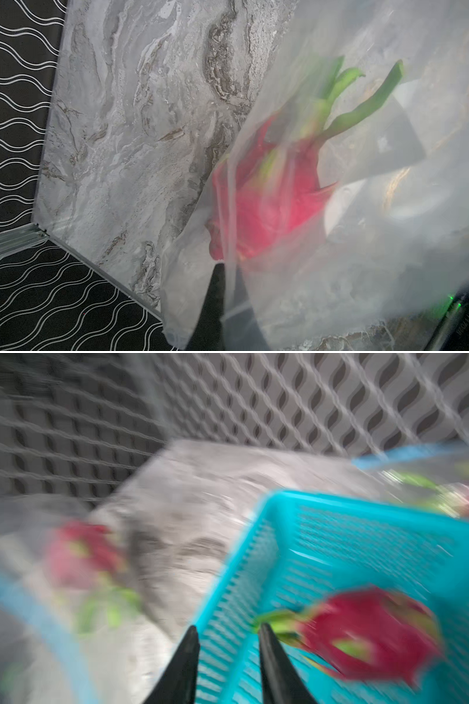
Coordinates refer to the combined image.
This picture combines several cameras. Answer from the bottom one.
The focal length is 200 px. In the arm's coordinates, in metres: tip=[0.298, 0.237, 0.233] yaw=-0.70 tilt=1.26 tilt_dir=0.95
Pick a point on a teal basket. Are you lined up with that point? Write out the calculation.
Teal basket: at (353, 535)
Where the gripper would land, going straight down: (273, 699)
Gap right in the picture ≈ 0.143 m
Gap up in the picture ≈ 0.161 m
Picture right, in the arm's axes = (cos(yaw), sin(yaw)) = (cos(-0.70), sin(-0.70)) = (0.765, -0.644)
Picture up, in the arm's axes = (-sin(yaw), cos(yaw)) = (0.644, 0.765)
Move = gap right × picture right + gap up × picture up = 0.143 × (0.765, -0.644) + 0.161 × (0.644, 0.765) = (0.213, 0.031) m
Goal = tip + move = (0.298, 0.237) + (0.213, 0.031) = (0.511, 0.268) m
Length of the move = √(0.213² + 0.031²) = 0.215 m
Lined up (within 0.02 m)? 0.215 ≥ 0.02, so no
